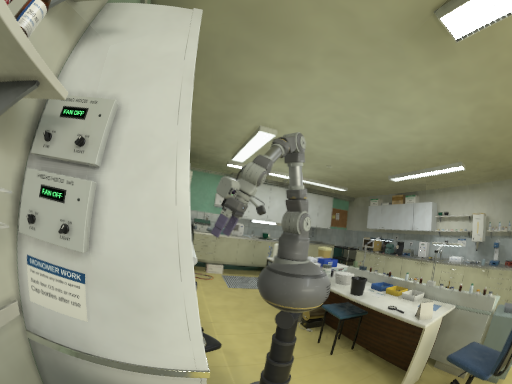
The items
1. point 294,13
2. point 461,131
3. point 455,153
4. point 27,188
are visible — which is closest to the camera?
point 27,188

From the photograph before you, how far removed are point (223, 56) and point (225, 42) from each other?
157 mm

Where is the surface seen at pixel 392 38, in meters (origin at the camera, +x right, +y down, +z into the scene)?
(0.835, -0.939, 0.898)

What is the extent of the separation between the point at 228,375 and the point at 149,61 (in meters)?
2.094

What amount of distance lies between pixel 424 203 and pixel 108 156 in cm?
546.0

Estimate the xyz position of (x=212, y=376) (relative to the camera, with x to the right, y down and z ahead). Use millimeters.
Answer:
(-355, 1506, 1287)

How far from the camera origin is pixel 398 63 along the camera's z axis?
1.085 m

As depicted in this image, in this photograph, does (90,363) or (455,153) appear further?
(455,153)

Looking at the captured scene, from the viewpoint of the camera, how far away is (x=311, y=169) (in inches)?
163.98

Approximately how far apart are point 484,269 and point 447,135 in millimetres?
2656

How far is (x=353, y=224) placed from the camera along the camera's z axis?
653.1 centimetres

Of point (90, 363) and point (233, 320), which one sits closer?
point (90, 363)

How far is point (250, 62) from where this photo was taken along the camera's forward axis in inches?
56.41

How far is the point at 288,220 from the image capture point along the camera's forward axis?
0.949 meters

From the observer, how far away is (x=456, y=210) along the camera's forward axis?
326.9 centimetres

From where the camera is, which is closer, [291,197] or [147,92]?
[147,92]

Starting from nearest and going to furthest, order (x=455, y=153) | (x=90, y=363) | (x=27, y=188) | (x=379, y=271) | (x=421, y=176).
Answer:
(x=27, y=188) → (x=90, y=363) → (x=455, y=153) → (x=421, y=176) → (x=379, y=271)

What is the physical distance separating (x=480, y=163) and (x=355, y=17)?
316.9 centimetres

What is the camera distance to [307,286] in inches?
30.59

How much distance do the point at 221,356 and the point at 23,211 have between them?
1997mm

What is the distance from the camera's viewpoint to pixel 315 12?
886 millimetres

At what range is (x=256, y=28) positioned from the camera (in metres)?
1.083

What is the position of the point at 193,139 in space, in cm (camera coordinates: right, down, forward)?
(-100.2, -84.2, 330.0)
